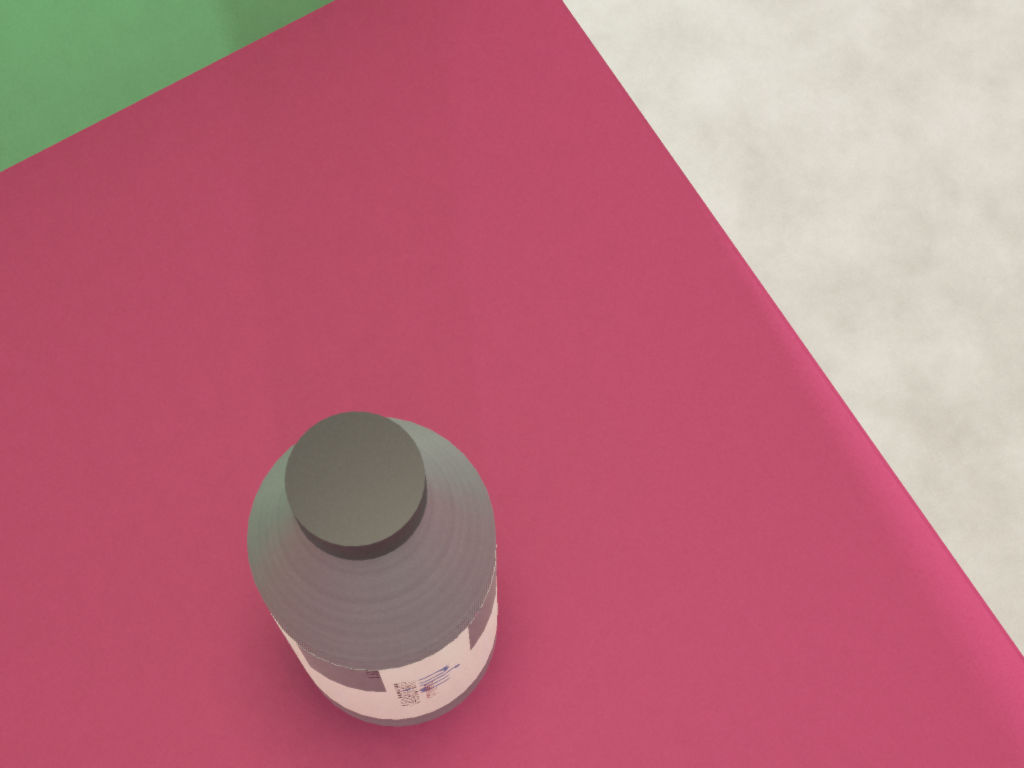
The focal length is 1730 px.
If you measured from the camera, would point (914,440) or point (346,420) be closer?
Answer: point (346,420)
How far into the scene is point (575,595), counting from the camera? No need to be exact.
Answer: 53 centimetres
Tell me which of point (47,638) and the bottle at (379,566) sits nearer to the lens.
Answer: the bottle at (379,566)
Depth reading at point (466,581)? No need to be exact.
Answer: 41 centimetres
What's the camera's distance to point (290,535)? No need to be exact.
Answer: 39 centimetres
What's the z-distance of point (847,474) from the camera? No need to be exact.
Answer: 54 centimetres
